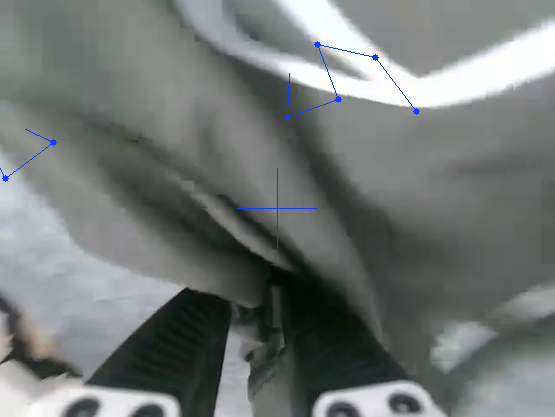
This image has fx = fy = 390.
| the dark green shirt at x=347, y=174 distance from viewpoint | 11.5 cm. |
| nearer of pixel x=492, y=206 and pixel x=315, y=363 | Pixel x=315, y=363. |
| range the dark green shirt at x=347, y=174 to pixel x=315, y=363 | 5.3 cm. |
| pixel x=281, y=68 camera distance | 10.6 cm. |
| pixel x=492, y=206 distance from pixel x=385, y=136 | 3.6 cm. |
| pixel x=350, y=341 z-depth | 9.4 cm. |
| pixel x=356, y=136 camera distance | 10.9 cm. |
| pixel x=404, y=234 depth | 12.1 cm. |
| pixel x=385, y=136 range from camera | 10.7 cm. |
